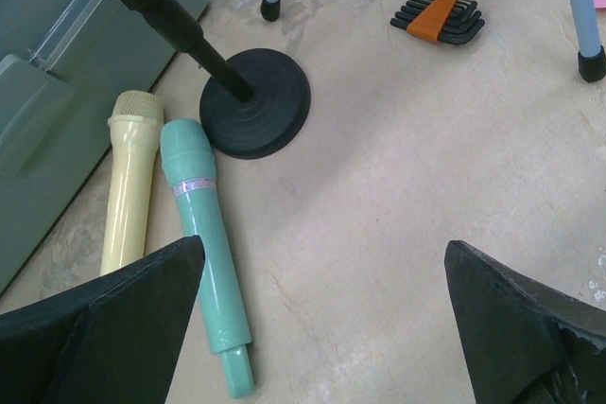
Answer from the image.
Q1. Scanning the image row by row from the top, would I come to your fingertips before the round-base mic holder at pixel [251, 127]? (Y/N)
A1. N

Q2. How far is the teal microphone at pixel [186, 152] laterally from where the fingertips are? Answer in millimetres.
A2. left 128 mm

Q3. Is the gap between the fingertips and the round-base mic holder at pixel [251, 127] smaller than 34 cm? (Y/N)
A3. Y

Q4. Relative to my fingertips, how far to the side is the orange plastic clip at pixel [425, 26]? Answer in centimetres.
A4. right 7.9 cm

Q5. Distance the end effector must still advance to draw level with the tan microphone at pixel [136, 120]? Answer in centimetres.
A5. 20.6 cm

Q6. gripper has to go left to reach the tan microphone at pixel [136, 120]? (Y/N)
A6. Y

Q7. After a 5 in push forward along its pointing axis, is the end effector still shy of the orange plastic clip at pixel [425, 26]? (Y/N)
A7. Y

